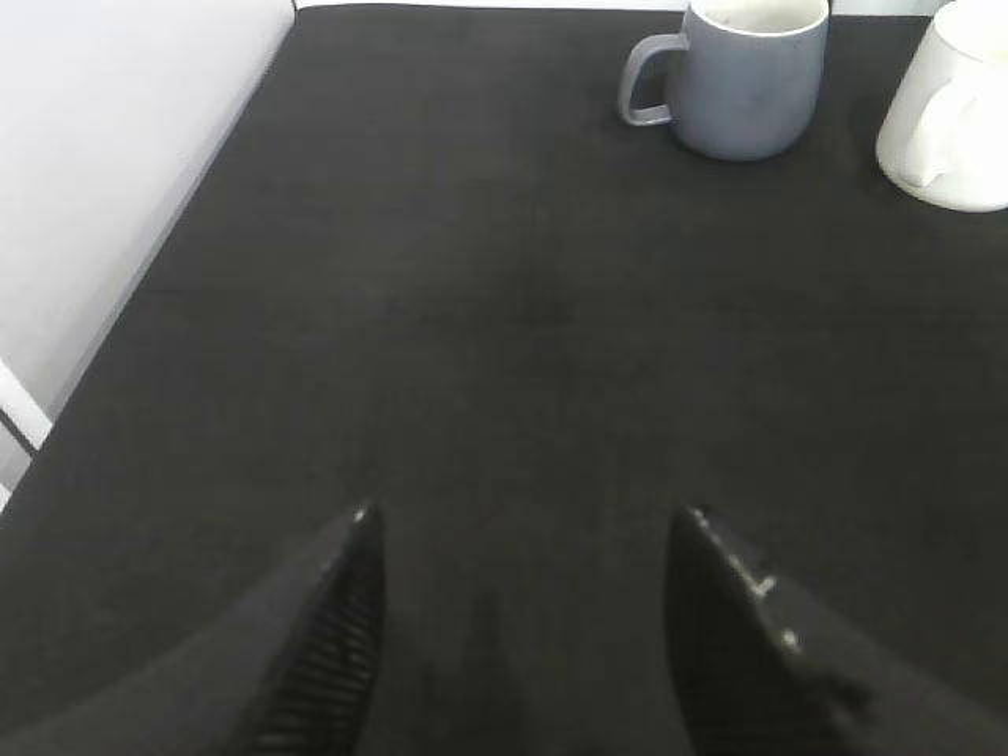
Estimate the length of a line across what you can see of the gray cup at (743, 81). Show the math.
Physical size ≈ 11.2 cm
Opposite edges: (621, 81), (819, 81)
Apparent size = 819 - 621 = 198 px
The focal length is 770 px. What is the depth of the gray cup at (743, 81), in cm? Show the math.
Depth = focal length × physical size / apparent size = 770 × 11.2 / 198 = 43.6 cm
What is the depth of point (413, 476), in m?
0.332
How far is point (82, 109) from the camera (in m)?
0.418
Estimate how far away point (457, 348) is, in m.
0.380
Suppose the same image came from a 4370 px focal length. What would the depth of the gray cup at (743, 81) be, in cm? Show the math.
Depth = focal length × physical size / apparent size = 4370 × 11.2 / 198 = 247.2 cm
